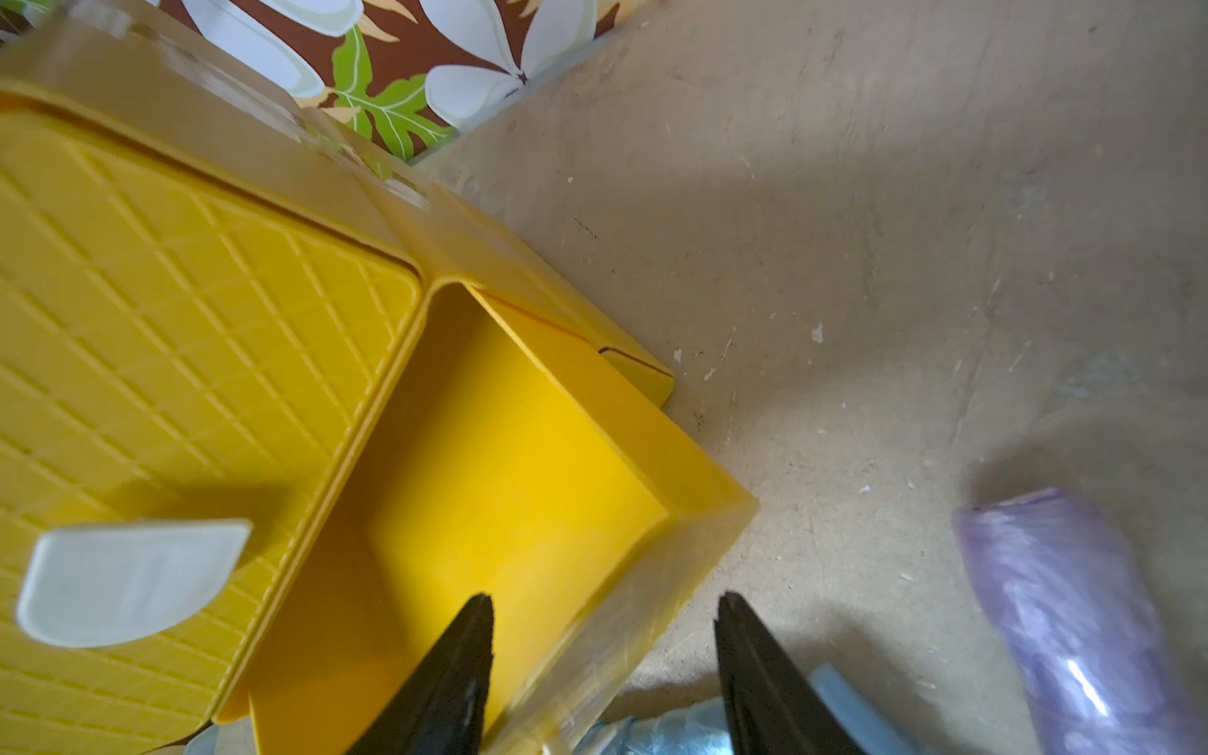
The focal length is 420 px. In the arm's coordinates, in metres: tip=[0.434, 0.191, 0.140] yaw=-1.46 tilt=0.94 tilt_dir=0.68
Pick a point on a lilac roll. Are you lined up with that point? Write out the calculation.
Lilac roll: pixel (1073, 607)
Where the gripper would land if it went straight down: (769, 562)
Gap right in the picture ≈ 0.089 m
Gap up in the picture ≈ -0.002 m
Picture right, in the arm's axes = (cos(yaw), sin(yaw)) = (cos(-1.46), sin(-1.46)) = (0.111, -0.994)
Picture up, in the arm's axes = (-sin(yaw), cos(yaw)) = (0.994, 0.111)
Move = gap right × picture right + gap up × picture up = 0.089 × (0.111, -0.994) + (-0.002) × (0.994, 0.111) = (0.008, -0.089) m
New position = tip + move = (0.434, 0.191) + (0.008, -0.089) = (0.442, 0.102) m
Distance to move = √(0.008² + (-0.089)²) = 0.089 m
Lined up (within 0.02 m)? 0.089 ≥ 0.02, so no
